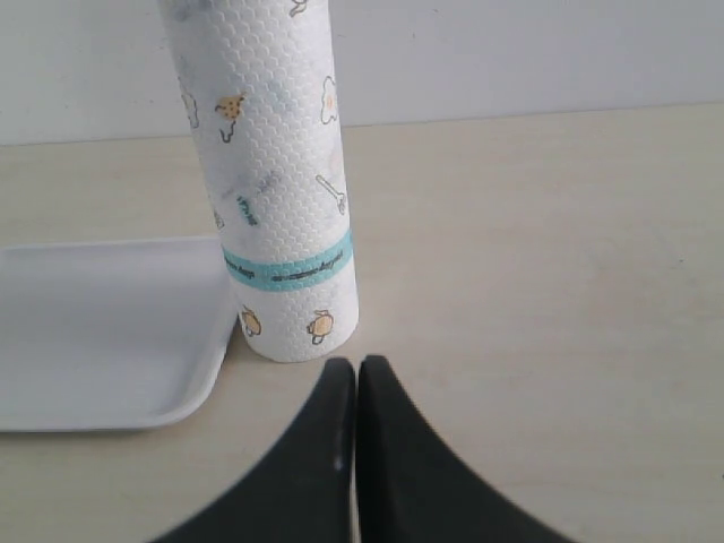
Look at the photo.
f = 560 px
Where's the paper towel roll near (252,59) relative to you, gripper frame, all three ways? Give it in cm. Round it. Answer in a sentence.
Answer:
In gripper coordinates, the offset from the fingertips to the paper towel roll near (252,59) is 5 centimetres left, 6 centimetres up and 17 centimetres forward.
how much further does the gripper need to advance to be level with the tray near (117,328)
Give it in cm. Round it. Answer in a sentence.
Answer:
Counting only the direction the gripper points, the tray near (117,328) is ahead of the jaw tips by 26 centimetres.
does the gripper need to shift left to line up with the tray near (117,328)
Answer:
Yep.
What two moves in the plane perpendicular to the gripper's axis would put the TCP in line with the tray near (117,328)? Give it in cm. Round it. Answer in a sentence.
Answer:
In the end effector's frame, pointing the fingers straight at the tray near (117,328) calls for a shift of 17 centimetres left and 12 centimetres down.
